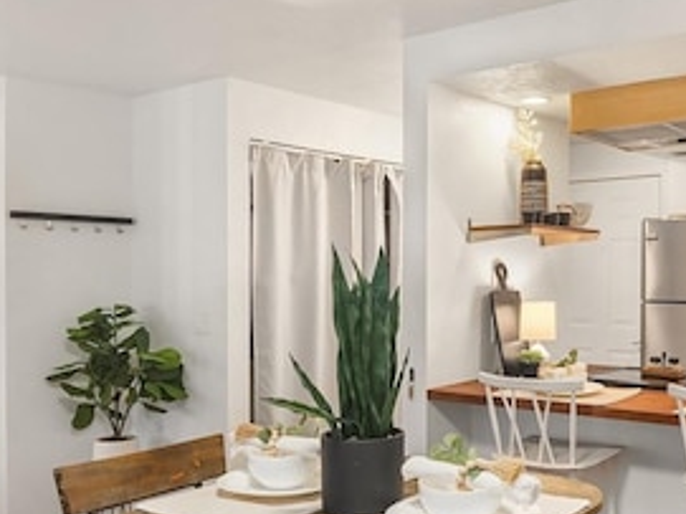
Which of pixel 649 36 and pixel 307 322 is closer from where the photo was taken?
pixel 649 36

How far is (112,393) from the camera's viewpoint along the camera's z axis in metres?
4.39

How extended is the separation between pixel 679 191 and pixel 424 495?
159 inches

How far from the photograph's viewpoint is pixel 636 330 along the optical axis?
4.89 metres

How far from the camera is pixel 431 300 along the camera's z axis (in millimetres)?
3356

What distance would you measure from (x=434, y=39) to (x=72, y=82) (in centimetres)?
204

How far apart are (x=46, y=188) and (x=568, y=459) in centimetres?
302

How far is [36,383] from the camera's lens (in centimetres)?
444

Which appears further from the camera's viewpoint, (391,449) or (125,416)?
(125,416)

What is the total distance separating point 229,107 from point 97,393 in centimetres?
158

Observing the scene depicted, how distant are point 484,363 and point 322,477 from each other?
2.03 m

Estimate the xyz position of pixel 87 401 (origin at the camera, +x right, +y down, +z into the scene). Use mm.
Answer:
(-1268, 749, 4492)

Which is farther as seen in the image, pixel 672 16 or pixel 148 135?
pixel 148 135

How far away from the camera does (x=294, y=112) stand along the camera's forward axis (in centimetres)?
460

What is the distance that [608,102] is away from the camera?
3331mm

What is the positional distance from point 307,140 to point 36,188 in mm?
1349

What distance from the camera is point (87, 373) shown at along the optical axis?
14.3ft

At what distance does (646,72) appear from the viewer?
3075 millimetres

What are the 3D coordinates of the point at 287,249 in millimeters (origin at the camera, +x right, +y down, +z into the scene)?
(-270, -32, 4523)

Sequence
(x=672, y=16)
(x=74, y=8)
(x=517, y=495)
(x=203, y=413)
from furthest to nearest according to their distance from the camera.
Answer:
(x=203, y=413)
(x=74, y=8)
(x=672, y=16)
(x=517, y=495)

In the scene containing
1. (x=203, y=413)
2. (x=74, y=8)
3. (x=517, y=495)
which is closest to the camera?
(x=517, y=495)

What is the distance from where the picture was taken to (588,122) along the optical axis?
11.1 feet

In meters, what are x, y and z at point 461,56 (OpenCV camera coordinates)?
(0.48, -0.78, 3.30)
